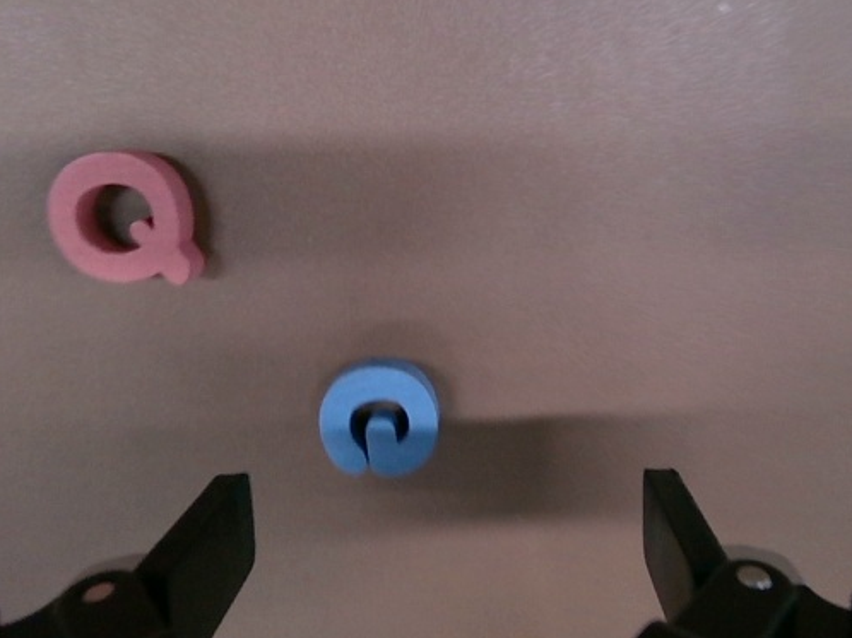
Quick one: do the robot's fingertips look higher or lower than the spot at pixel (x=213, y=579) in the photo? higher
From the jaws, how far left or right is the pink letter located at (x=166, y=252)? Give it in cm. 6.8 centimetres to the left
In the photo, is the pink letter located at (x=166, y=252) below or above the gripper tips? above
